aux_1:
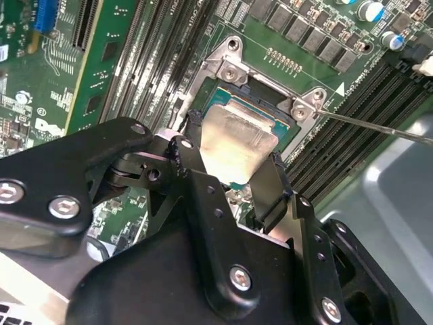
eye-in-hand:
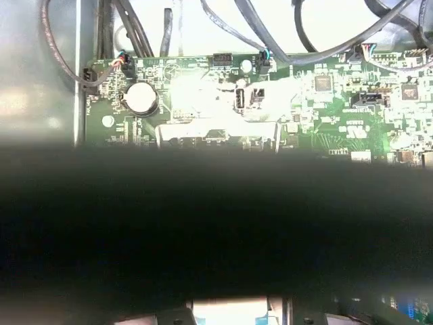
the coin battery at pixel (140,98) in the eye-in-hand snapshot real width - 2.2 cm.
